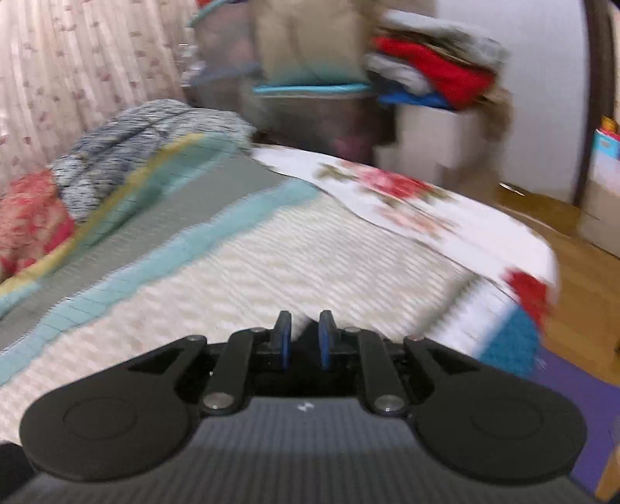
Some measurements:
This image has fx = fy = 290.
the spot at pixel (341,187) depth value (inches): 17.8
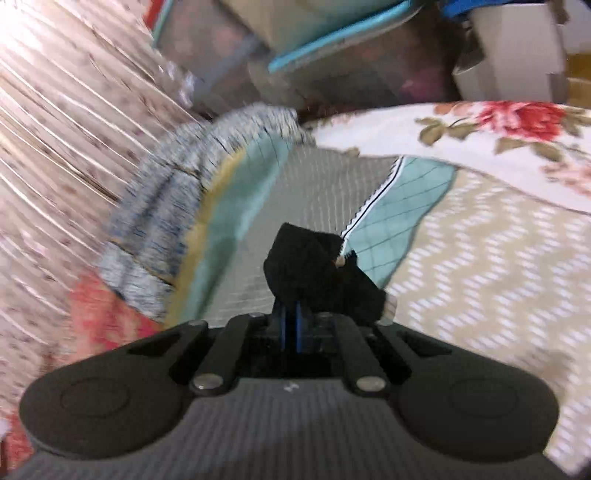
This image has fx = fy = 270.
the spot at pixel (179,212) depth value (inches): 21.6
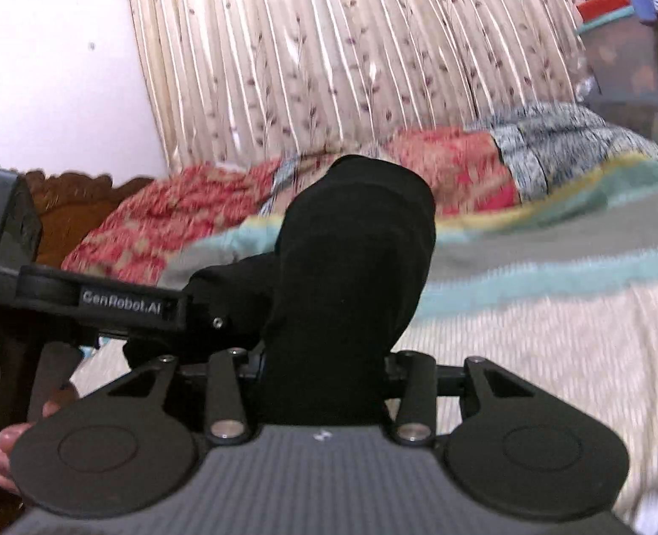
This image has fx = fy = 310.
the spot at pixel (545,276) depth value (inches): 14.8
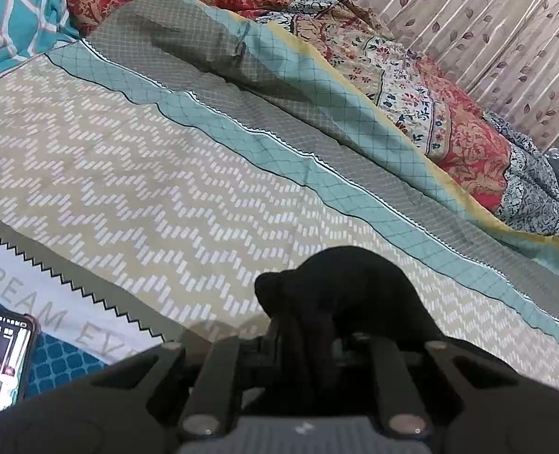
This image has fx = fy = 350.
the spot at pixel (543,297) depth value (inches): 24.6
